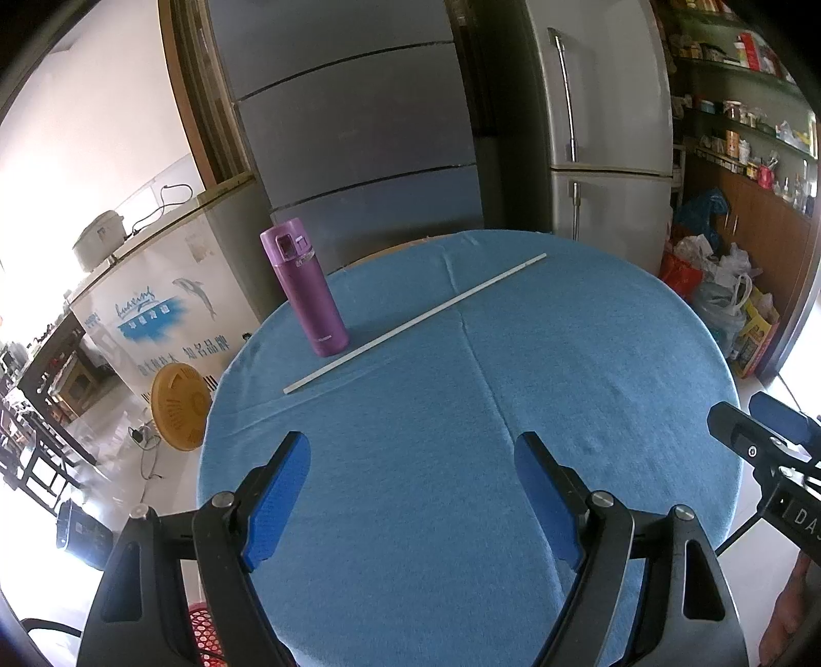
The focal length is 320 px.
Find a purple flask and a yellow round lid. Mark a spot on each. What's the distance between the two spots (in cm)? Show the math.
Purple flask: at (304, 294), depth ≈ 43.6 cm
Yellow round lid: at (180, 406), depth ≈ 92.6 cm
Offset across the image ≈ 74.8 cm
Depth offset = 92.6 - 43.6 = 49.0 cm
Distance = sqrt(offset across the image^2 + depth offset^2) = sqrt(74.8^2 + 49.0^2) = 89.4 cm
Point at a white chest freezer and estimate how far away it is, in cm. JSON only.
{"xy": [154, 303], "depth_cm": 93.6}
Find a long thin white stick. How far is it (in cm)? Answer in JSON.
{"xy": [415, 321], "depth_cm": 52.4}
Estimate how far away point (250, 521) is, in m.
0.065
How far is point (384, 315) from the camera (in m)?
0.560
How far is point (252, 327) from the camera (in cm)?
107.2
